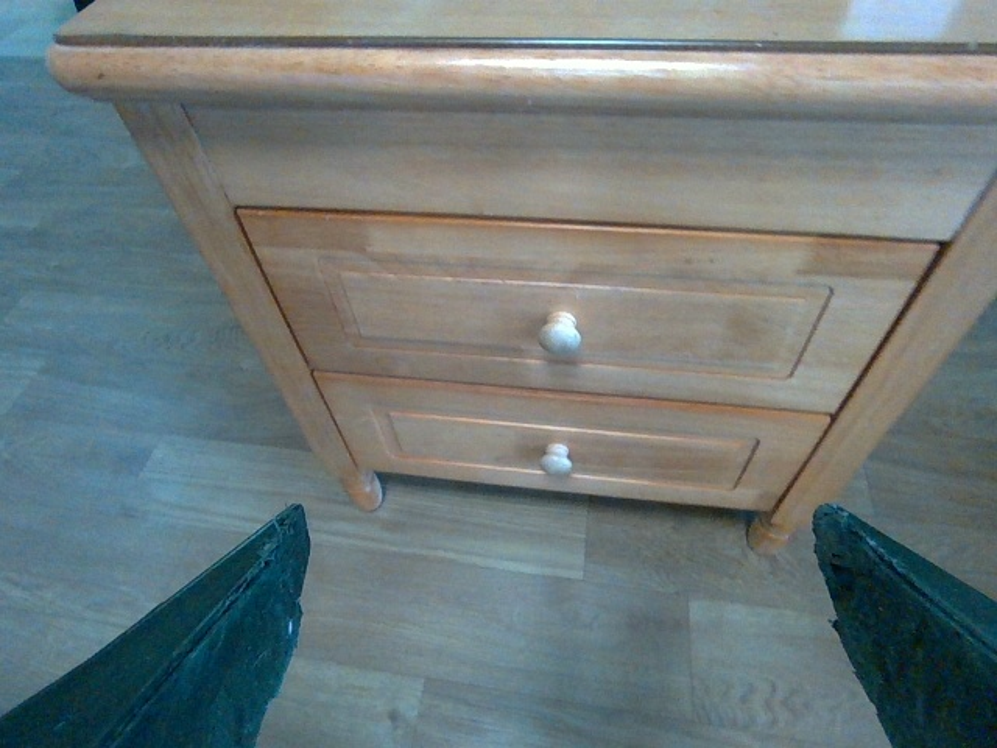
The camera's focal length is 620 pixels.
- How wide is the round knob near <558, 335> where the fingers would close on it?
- 0.023 m
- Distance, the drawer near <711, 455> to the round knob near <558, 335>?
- 0.189 m
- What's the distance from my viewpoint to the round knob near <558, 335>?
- 0.360 m
